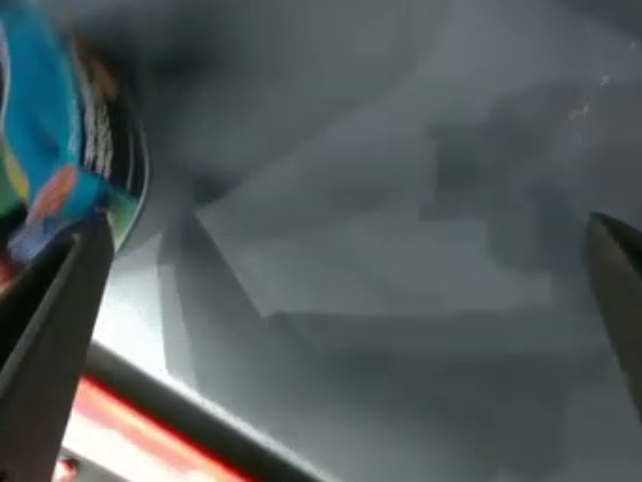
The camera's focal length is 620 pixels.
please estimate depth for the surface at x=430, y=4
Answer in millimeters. 165
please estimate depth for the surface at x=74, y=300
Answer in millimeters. 107
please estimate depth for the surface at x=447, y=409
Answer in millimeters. 152
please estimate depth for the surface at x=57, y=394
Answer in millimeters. 98
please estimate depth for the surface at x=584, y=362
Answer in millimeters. 154
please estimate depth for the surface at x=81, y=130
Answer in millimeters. 123
